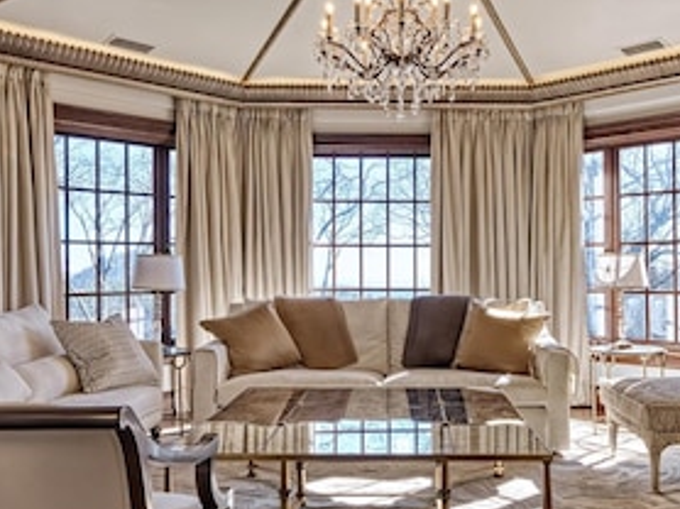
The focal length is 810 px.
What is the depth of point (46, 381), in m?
4.156
